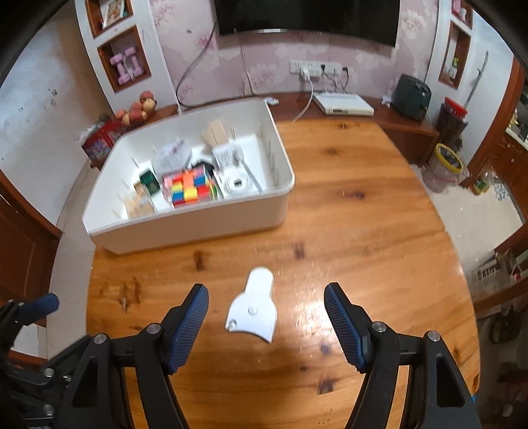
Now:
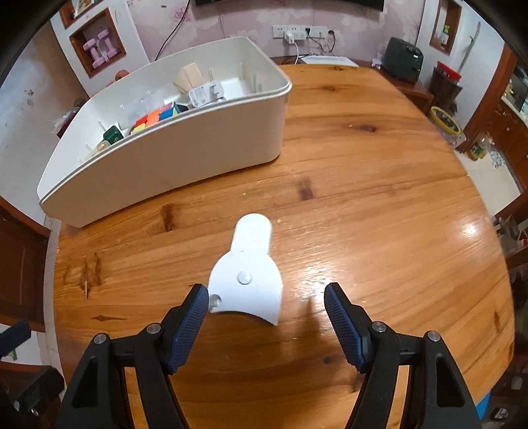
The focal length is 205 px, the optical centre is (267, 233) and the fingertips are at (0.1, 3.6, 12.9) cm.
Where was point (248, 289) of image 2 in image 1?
[254, 318]
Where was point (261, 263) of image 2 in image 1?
[264, 301]
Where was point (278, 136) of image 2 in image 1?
[283, 212]
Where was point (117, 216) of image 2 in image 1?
[154, 252]
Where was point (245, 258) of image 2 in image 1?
[254, 297]
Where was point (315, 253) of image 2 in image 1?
[301, 297]
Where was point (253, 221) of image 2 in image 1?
[261, 272]
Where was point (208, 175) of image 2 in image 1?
[230, 233]
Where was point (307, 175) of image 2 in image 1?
[303, 238]
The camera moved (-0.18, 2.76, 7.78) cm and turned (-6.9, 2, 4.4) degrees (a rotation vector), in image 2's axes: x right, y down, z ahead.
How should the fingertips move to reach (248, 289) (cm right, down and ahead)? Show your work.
In image 1: (254, 318)
Lens distortion: small
Without the rotation = (254, 318) rotated by (6.9, -2, -4.4) degrees = (253, 291)
Shift in x = 253 - 248 = 5 px, too small to triangulate
Depth ≈ 13.5 cm
Right of the camera = (x - centre x) · depth / focal length = (248 - 267) · 13.5 / 205 = -1.3 cm
Down from the camera = (y - centre y) · depth / focal length = (289 - 233) · 13.5 / 205 = 3.7 cm
From the fingertips = (right, down, depth) - fingertips = (-1.3, 3.7, 13.5) - (0.1, 3.6, 12.9) = (-1.4, 0.1, 0.6) cm
Would the fingertips close on that exact spot? maybe
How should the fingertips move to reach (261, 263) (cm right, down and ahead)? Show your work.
In image 1: (264, 301)
Lens distortion: too large to triangulate
Depth ≈ 14.1 cm
Right of the camera = (x - centre x) · depth / focal length = (261 - 267) · 14.1 / 205 = -0.4 cm
Down from the camera = (y - centre y) · depth / focal length = (263 - 233) · 14.1 / 205 = 2.1 cm
From the fingertips = (right, down, depth) - fingertips = (-0.4, 2.1, 14.1) - (0.1, 3.6, 12.9) = (-0.5, -1.5, 1.2) cm
Would the fingertips close on that exact spot? no
